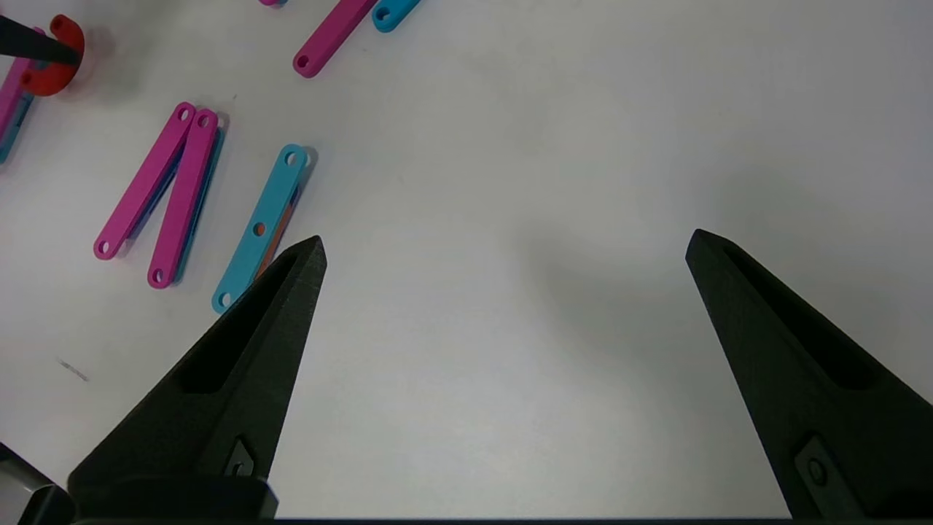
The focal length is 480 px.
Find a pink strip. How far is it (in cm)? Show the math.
Location: (192, 165)
Edge pixels: (157, 288), (209, 110)
Apparent size = sqrt((209 - 157)^2 + (288 - 110)^2) = 185 px
Physical size ≈ 12.8 cm
Distance = focal length * physical size / apparent size = 480 * 12.8 / 185 = 33.2 cm
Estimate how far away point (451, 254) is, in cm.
27.8
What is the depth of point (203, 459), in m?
0.066
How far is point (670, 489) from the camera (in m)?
0.228
